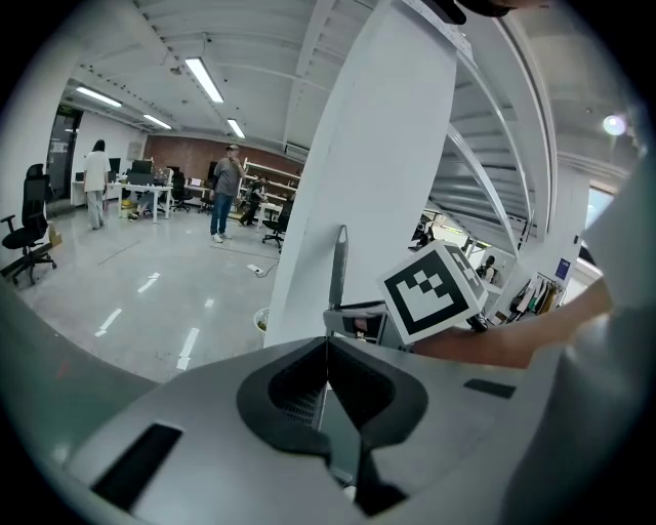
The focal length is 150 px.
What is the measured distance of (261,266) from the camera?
2.234 metres

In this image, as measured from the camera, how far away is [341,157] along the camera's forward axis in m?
0.191

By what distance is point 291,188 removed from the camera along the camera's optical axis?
434.6 centimetres

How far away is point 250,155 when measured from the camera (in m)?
3.930

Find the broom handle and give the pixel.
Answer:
[338,267]

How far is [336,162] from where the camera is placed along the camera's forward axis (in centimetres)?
19.3

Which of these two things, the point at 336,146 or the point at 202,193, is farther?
the point at 202,193

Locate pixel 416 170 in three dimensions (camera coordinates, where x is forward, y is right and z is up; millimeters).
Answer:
(224, 157, 158)

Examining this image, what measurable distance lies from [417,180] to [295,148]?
4.907 m

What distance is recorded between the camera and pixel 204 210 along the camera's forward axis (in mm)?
3979

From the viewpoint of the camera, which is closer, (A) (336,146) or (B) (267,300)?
(A) (336,146)

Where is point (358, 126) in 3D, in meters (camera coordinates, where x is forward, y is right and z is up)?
(0.172, 0.044, 0.187)

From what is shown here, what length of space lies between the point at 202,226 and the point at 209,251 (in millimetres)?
1454

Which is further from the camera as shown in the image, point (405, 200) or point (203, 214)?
point (203, 214)

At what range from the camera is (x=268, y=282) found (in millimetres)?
1908

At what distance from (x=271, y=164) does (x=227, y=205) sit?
8.433 ft

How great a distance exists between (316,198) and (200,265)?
221.1 cm

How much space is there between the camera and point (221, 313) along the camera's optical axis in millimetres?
1212

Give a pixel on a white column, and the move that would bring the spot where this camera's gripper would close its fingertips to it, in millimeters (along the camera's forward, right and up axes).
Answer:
(369, 154), offset (85, 55, 210)
